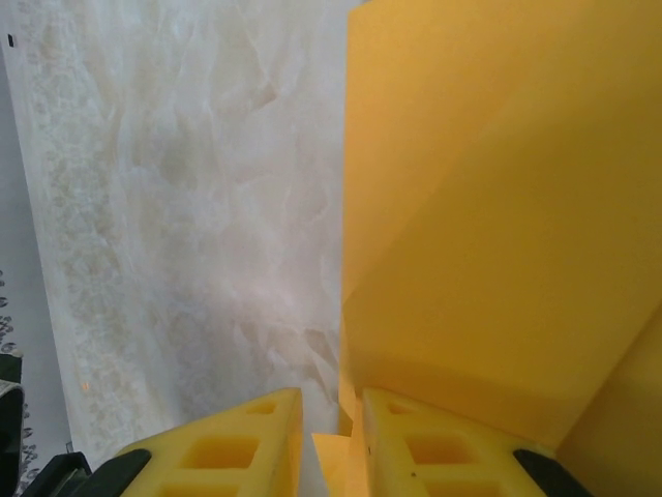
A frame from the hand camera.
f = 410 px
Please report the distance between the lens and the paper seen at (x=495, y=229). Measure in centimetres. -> 6.8 centimetres
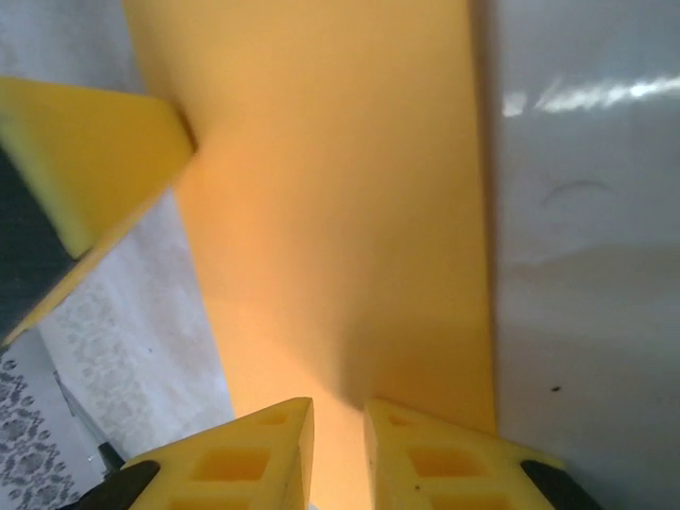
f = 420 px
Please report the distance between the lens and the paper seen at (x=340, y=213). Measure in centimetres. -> 7.7 centimetres
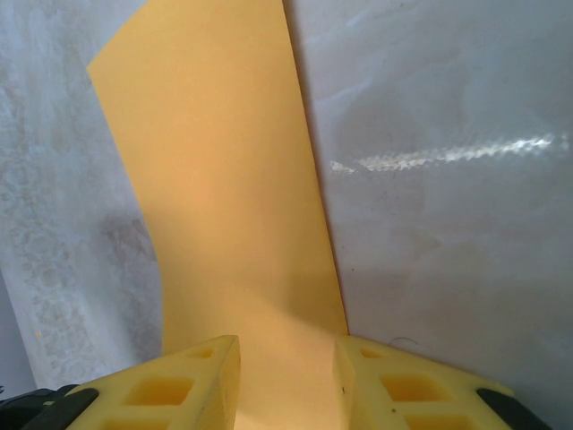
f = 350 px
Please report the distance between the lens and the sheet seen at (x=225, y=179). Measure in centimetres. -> 10.7 centimetres
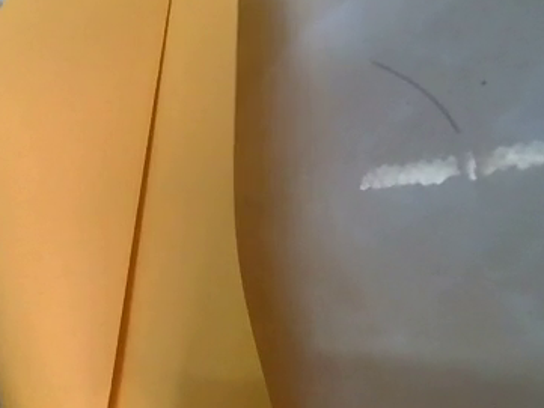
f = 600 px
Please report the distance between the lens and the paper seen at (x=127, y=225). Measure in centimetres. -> 9.5 centimetres
